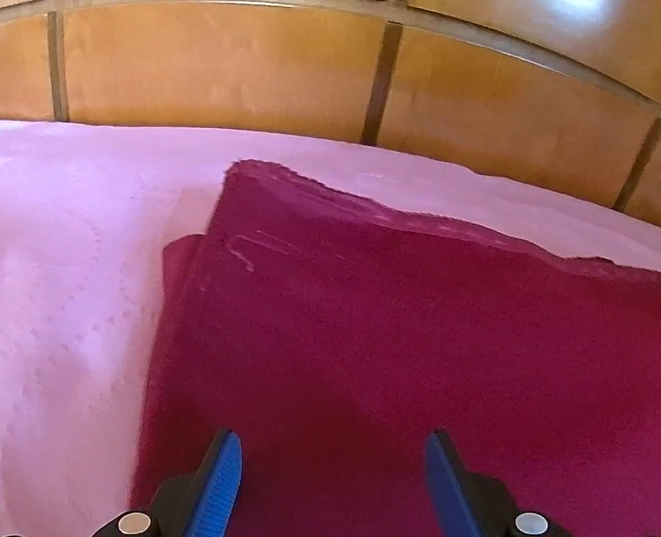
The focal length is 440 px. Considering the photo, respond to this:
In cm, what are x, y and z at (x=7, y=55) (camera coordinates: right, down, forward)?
(-38.2, -27.3, 37.4)

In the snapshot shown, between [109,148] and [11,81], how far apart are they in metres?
0.227

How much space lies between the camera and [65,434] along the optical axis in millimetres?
144

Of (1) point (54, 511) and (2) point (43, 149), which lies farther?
(2) point (43, 149)

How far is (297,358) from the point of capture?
0.159m

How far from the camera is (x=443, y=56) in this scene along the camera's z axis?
42.9 cm

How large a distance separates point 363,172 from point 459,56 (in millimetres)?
188

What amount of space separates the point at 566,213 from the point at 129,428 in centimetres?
45.1

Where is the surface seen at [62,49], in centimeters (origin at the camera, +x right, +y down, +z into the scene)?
(-30.2, -26.3, 38.9)

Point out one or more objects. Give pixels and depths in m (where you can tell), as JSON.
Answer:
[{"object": "panelled wooden wall", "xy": [227, 67], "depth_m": 0.432}, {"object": "dark red garment", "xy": [442, 354]}]

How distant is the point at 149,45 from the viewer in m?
0.405

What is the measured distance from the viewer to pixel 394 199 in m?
0.348

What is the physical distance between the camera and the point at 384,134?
48.7cm

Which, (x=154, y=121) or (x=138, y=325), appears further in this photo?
(x=154, y=121)

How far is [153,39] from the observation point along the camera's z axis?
0.402m

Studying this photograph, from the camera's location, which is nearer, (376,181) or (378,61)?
(376,181)

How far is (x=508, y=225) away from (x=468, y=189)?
0.071 meters

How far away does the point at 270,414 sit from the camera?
0.141 meters
